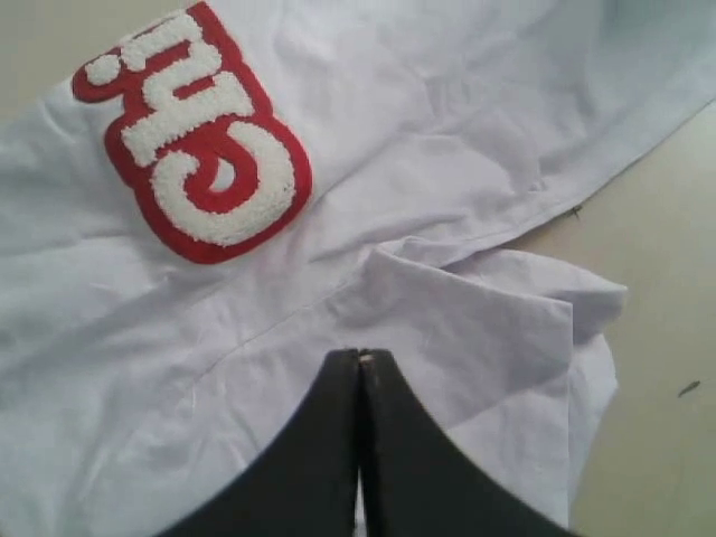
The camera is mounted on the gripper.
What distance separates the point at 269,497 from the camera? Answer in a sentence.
The depth of the point at 269,497 is 6.6 centimetres.
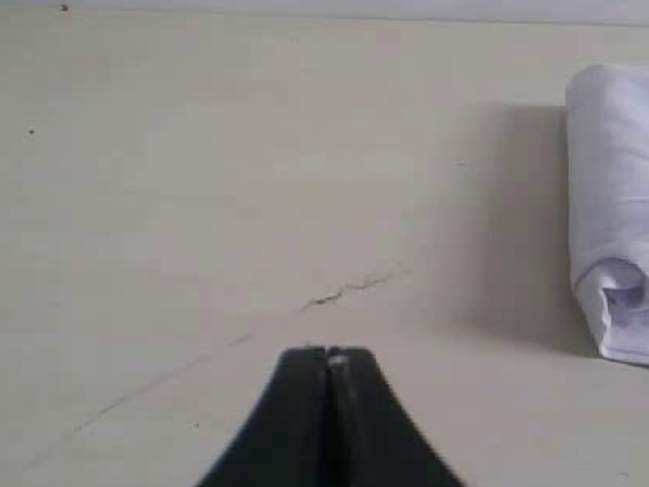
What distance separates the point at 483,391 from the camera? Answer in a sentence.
The depth of the point at 483,391 is 34.6 centimetres.
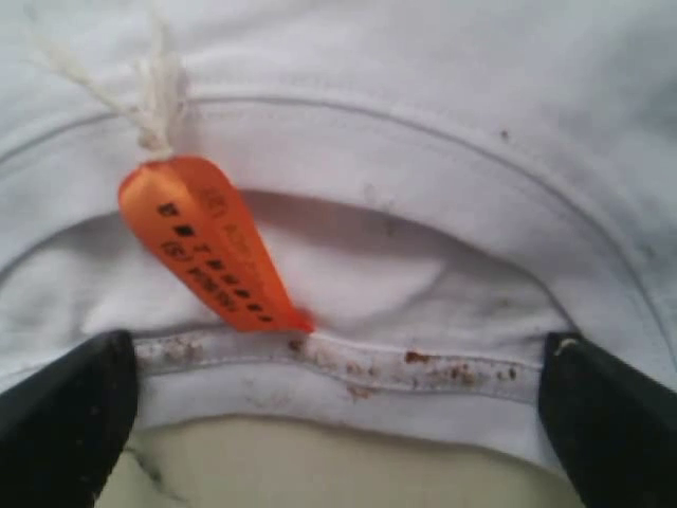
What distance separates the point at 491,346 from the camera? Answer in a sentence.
The depth of the point at 491,346 is 11.7 centimetres.
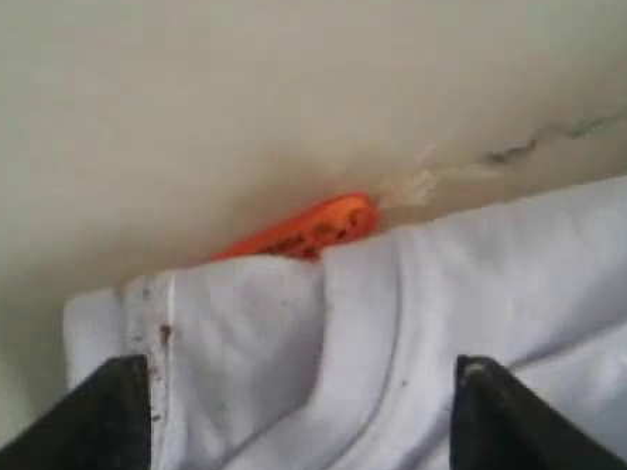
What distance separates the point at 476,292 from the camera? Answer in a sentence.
The depth of the point at 476,292 is 16.8 centimetres.
